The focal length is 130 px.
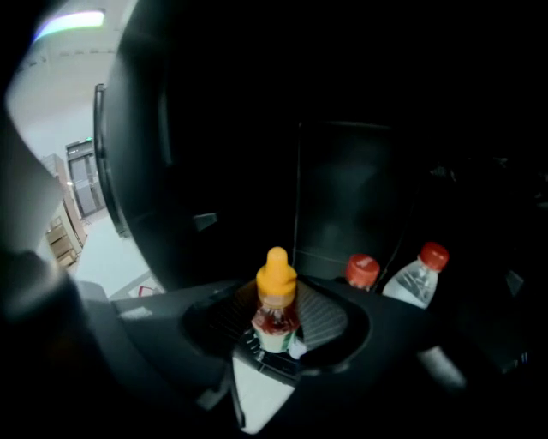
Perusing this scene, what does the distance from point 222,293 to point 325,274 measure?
38.4 centimetres

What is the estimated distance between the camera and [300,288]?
94 mm

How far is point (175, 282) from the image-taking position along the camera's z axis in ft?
0.305

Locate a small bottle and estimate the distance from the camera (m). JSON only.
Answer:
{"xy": [276, 309], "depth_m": 0.097}

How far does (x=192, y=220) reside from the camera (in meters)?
0.102

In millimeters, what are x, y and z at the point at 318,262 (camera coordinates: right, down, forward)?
(133, 145, 370)

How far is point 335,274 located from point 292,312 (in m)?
0.319

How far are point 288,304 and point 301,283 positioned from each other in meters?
0.026

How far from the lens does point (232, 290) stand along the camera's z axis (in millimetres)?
72

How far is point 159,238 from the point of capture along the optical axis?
7.8cm

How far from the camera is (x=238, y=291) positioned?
77mm

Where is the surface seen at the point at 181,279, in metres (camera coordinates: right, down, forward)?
(-0.087, 0.060, 0.098)

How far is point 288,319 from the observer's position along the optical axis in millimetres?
98

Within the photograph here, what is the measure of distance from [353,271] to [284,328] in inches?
3.26

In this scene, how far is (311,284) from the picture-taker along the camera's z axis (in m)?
0.086
